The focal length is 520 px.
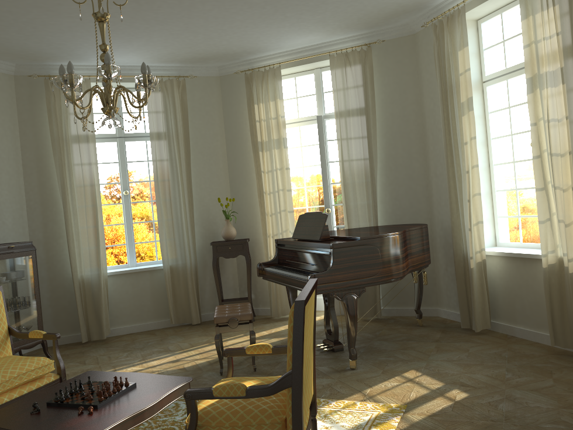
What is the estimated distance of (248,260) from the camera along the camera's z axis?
7045 mm

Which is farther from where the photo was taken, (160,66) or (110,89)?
(160,66)

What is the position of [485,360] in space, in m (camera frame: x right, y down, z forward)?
(1.76, 1.29, 4.61)

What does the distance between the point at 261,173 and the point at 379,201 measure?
1.67m

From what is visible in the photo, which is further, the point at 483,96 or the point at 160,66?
the point at 160,66

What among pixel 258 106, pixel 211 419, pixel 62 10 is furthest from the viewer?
pixel 258 106

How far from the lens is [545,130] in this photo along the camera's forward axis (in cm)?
452

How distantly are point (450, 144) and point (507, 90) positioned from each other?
0.80m

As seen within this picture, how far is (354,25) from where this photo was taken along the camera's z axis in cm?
619

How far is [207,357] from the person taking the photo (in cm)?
551

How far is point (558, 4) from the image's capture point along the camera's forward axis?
427 cm

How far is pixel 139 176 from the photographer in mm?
7398

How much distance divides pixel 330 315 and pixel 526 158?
2587 millimetres

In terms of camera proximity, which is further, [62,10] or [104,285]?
[104,285]

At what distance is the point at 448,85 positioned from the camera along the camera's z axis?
5.62 meters

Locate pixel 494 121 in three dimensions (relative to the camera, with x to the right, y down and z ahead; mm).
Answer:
(2289, -1028, 5711)

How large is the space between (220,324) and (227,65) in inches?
159

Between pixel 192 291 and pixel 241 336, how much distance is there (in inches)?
47.3

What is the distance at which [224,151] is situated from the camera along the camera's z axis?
7528 millimetres

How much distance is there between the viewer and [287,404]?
7.95ft

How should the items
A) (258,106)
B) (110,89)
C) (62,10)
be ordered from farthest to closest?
(258,106) → (62,10) → (110,89)

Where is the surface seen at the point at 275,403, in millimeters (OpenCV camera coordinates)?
(-56, 921, 2539)

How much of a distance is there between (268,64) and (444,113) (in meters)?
2.66
